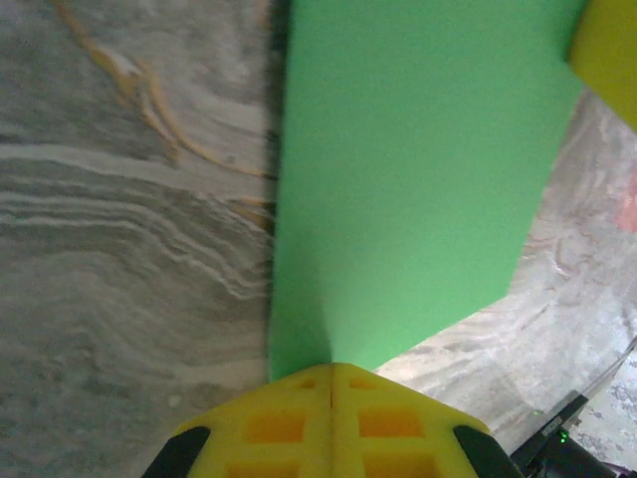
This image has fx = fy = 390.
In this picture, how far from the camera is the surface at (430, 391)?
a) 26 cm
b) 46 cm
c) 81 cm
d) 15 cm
d

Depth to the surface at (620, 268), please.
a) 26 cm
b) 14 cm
a

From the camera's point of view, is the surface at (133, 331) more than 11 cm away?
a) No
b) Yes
a

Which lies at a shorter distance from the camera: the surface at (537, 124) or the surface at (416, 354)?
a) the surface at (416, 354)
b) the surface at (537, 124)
b

